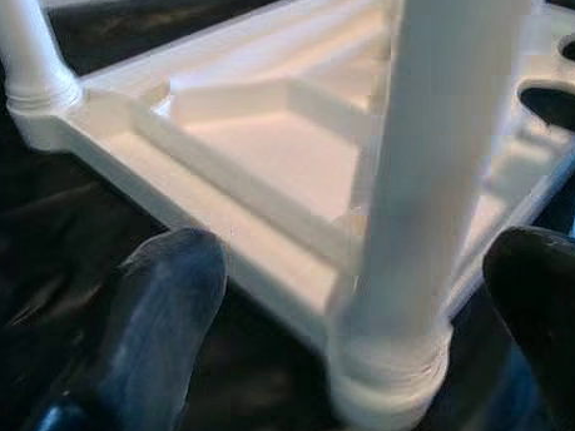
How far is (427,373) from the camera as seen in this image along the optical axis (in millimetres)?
228

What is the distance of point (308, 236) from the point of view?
0.280 metres

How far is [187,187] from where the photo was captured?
322mm

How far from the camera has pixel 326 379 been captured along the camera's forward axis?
0.792 ft

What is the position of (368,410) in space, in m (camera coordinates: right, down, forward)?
(0.036, 0.086, 0.225)

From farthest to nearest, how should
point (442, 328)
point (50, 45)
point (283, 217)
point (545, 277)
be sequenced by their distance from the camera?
point (50, 45)
point (283, 217)
point (442, 328)
point (545, 277)

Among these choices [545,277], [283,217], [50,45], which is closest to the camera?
[545,277]

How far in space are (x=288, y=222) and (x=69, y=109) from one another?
0.189 m

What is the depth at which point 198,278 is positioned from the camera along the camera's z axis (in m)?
0.091

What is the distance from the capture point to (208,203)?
31.0 cm

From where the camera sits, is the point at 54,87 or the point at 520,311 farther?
the point at 54,87

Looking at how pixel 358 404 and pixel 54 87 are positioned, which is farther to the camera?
pixel 54 87

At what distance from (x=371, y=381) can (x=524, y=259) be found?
15.6cm

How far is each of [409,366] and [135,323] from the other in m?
0.181

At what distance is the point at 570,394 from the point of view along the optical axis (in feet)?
0.250

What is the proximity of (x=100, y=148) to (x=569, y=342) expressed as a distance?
311mm

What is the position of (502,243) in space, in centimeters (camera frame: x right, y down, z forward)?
(4.1, 0.5, 9.4)

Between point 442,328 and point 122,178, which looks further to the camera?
point 122,178

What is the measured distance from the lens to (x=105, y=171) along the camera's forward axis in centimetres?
33.4

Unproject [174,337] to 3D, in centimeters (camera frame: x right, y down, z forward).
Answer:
(-1.7, 1.9, 8.0)

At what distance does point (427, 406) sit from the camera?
0.753 ft

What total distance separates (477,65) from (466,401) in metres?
0.162

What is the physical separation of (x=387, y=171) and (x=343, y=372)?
109 mm
